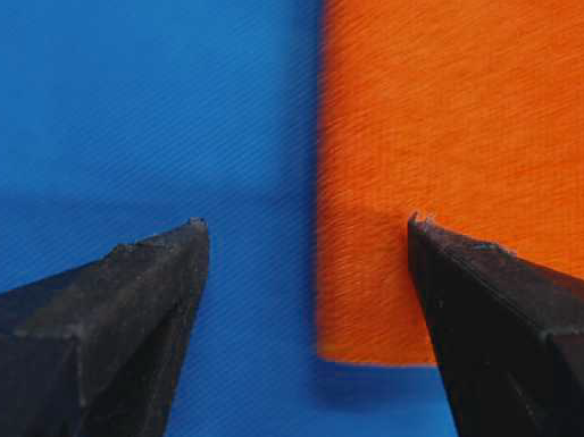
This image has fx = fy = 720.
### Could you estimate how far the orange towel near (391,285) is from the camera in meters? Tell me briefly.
The z-distance from the camera to the orange towel near (391,285) is 0.177m.

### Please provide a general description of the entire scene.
An orange, finely ribbed item resembling cloth lies on a blue textured surface, extending beyond the top and right edges of the view. Two dark gripper jaws enter from the lower left and lower right, with an open gap between them.

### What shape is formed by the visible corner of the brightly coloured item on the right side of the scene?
The visible corner forms approximately a right angle, with fairly straight edges.

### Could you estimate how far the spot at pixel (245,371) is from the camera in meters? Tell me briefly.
In this image, the depth of the spot at pixel (245,371) is roughly 0.176m.

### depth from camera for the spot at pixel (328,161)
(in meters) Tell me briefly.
The spot at pixel (328,161) is at a depth of 0.171m.

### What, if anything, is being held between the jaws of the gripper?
Nothing

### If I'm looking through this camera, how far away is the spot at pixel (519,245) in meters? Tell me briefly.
The camera is separated from the spot at pixel (519,245) by 0.177m.

